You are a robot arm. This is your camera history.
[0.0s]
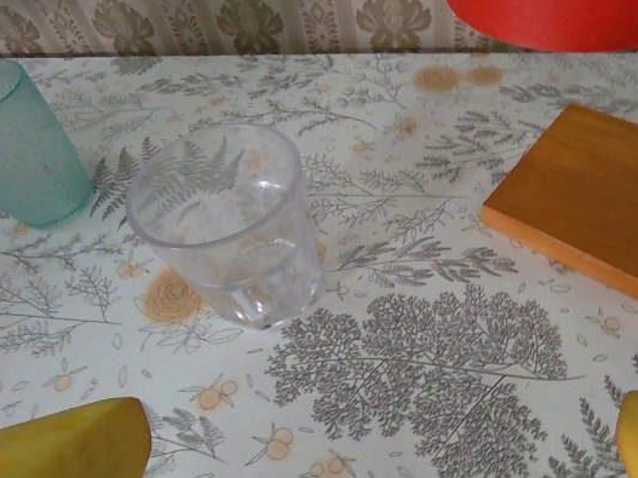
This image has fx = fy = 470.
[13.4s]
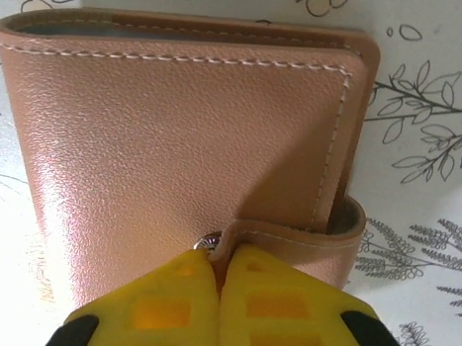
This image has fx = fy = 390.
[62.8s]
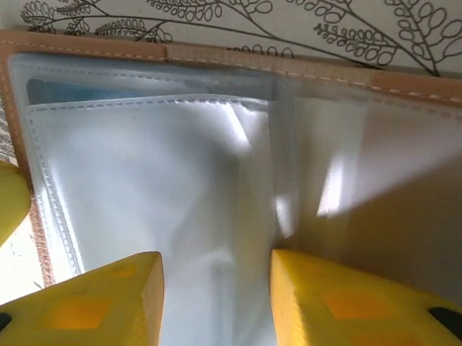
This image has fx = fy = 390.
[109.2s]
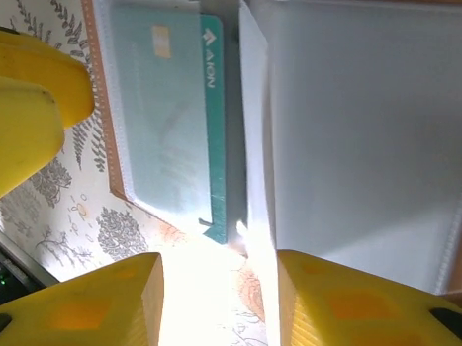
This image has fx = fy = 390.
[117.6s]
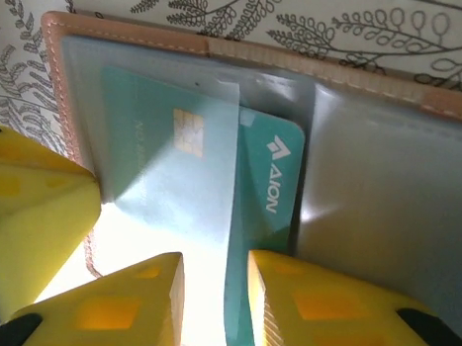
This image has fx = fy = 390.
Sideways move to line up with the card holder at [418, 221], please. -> 3.4 cm to the right
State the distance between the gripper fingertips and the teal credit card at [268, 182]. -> 2.8 cm
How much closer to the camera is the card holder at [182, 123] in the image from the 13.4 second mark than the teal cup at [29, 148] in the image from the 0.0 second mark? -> 21.7 cm
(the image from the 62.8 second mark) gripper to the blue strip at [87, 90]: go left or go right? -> left
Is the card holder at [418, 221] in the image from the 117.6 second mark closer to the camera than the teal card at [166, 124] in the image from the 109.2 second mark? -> yes
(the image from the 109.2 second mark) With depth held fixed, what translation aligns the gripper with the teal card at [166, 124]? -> 1.8 cm to the left, then 1.0 cm up
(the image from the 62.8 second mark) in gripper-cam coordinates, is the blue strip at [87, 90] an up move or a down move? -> up
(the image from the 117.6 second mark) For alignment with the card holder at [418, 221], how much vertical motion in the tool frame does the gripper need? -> 2.8 cm up
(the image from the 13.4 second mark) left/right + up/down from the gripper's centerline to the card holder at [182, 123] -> 0.7 cm to the left, then 3.9 cm up
